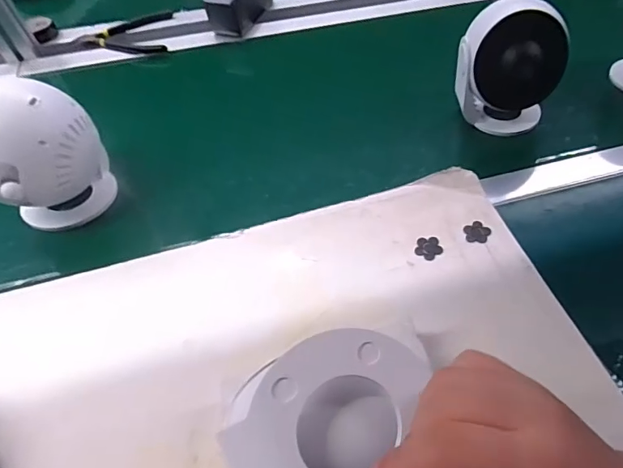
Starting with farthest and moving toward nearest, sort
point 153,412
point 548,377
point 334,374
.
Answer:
point 153,412
point 548,377
point 334,374

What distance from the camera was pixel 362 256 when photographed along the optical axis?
0.436 m

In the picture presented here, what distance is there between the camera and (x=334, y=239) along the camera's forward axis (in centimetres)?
45.4

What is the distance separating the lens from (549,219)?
438mm

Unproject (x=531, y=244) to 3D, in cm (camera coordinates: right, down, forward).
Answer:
(22.1, 1.0, 42.9)

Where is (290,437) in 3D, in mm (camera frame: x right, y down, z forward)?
(-8, 92, 206)

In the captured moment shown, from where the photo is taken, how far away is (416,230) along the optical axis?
17.59 inches

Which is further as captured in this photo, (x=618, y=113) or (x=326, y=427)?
(x=618, y=113)

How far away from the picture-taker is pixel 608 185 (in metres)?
0.451

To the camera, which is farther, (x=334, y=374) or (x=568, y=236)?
(x=568, y=236)

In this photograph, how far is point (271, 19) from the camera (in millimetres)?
807

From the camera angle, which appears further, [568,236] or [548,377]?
[568,236]

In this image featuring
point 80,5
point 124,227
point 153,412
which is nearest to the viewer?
point 153,412

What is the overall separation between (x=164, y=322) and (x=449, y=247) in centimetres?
26.3

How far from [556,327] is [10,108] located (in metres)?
0.495

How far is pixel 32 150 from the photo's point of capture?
459 mm

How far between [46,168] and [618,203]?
1.811ft

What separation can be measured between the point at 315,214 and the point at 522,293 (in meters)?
0.218

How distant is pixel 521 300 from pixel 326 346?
0.747 feet

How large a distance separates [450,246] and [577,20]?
59.2cm

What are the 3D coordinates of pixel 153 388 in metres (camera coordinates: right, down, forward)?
(-0.118, 0.122, 0.381)

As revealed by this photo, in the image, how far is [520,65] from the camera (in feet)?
1.558

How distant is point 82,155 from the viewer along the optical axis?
19.36 inches
